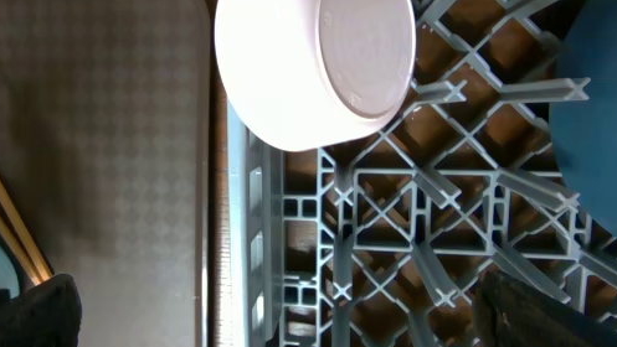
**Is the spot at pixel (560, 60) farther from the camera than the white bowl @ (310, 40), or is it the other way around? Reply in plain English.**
It would be the spot at pixel (560, 60).

